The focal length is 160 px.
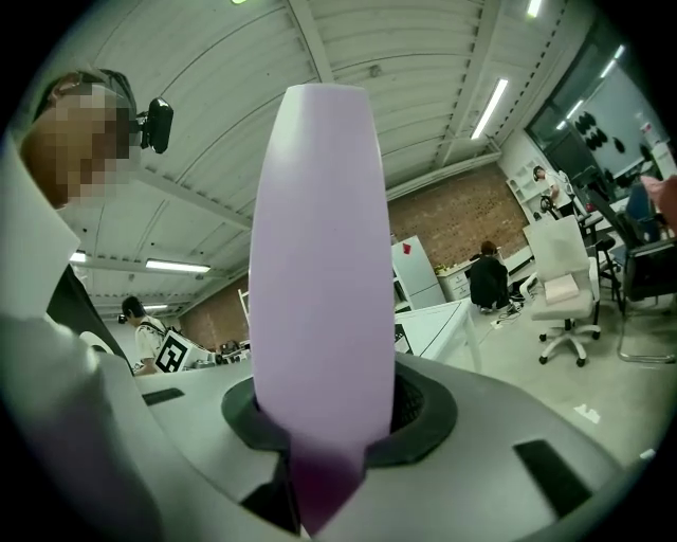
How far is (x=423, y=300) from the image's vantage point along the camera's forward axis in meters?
2.433

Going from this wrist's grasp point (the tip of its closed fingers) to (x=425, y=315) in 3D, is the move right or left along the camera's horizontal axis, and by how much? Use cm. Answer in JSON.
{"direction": "right", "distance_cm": 54.8}

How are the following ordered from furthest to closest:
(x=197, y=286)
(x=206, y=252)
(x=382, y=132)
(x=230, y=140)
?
(x=197, y=286) > (x=206, y=252) > (x=382, y=132) > (x=230, y=140)

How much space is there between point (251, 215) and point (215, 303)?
138.07 inches

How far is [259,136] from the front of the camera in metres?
1.391

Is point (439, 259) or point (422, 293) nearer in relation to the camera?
point (422, 293)

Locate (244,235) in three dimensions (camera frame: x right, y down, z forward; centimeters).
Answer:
(-193.7, -66.9, 297.1)

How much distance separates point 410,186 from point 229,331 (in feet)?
20.014

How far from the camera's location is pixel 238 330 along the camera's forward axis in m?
3.932

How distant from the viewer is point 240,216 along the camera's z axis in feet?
8.095

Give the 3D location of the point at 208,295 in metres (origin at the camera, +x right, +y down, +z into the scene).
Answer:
(-4.165, 0.891, 4.240)

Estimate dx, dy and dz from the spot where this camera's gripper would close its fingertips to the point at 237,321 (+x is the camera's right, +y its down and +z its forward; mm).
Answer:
(-2874, 1457, 3853)

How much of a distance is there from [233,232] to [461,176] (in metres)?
5.287

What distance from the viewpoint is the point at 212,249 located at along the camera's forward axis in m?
2.922

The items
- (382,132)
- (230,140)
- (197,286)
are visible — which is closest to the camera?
(230,140)

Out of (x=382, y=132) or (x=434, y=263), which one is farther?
(x=434, y=263)

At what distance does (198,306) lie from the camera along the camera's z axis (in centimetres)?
450.3

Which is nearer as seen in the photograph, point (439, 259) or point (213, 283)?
point (439, 259)

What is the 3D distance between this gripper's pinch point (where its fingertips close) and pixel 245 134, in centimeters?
218.6

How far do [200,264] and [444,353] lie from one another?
459.3 cm

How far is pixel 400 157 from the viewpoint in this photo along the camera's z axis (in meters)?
2.601

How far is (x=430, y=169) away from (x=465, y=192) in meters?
1.032

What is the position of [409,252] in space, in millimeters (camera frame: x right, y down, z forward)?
(1178, -260, 2520)

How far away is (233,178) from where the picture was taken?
5.745ft

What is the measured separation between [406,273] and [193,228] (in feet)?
12.139

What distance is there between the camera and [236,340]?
3.935m

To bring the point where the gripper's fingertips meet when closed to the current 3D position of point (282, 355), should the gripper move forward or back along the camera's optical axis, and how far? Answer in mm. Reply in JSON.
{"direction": "back", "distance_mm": 54}
